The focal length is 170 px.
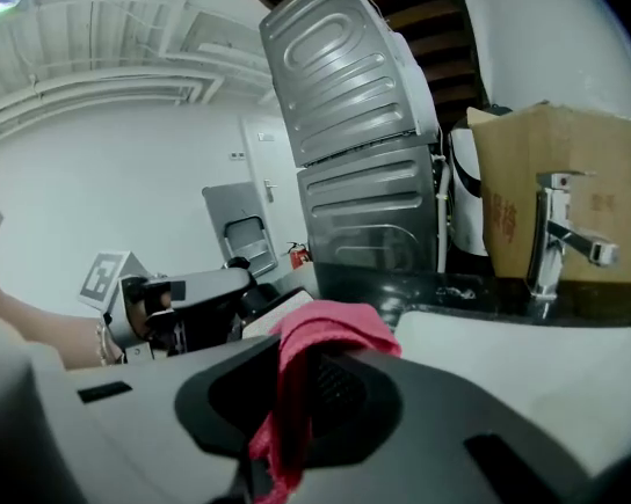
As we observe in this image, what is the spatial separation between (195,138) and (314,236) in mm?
1932

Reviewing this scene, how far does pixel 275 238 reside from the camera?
241.6 cm

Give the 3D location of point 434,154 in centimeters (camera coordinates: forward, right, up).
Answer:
(43.4, 35.6, 28.3)

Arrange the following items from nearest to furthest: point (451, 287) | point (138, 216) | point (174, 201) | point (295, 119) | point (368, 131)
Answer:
point (451, 287) < point (368, 131) < point (295, 119) < point (138, 216) < point (174, 201)

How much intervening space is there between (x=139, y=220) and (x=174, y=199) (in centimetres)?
40.7

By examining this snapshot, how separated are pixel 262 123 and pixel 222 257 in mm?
2015

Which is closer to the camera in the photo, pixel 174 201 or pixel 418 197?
pixel 418 197

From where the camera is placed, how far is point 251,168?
2.071 meters

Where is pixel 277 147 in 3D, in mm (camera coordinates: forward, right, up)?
(2390, -545, 1596)

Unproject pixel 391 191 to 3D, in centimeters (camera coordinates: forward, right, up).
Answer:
(51.9, 24.0, 18.8)

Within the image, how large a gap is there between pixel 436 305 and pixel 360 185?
1.498 ft

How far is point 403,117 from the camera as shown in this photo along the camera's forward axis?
412 millimetres

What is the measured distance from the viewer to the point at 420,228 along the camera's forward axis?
51.0cm

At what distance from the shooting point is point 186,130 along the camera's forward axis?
1.389 m

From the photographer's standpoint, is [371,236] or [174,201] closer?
[371,236]

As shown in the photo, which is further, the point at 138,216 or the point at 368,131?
the point at 138,216

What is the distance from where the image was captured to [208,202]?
1499 millimetres

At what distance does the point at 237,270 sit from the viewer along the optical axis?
6.10 inches

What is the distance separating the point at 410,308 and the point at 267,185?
2417mm

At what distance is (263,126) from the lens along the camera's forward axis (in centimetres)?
216.6

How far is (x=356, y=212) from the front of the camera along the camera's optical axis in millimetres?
615

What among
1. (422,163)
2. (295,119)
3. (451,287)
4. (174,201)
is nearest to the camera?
(451,287)

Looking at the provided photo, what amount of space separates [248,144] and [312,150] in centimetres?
195.5
